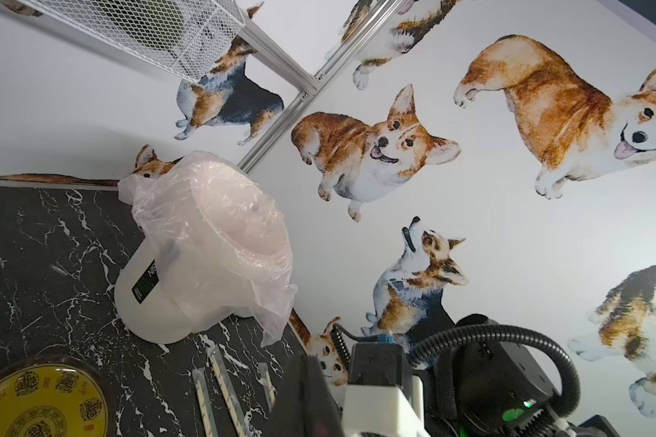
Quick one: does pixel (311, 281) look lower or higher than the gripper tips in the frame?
Pixel (311, 281) is higher in the frame.
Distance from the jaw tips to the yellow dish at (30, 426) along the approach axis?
5.2 inches ahead.
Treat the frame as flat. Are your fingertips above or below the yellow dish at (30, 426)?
In the frame, the fingertips are above the yellow dish at (30, 426).
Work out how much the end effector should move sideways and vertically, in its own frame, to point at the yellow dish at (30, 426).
It's 11.8 inches left and 10.7 inches down.
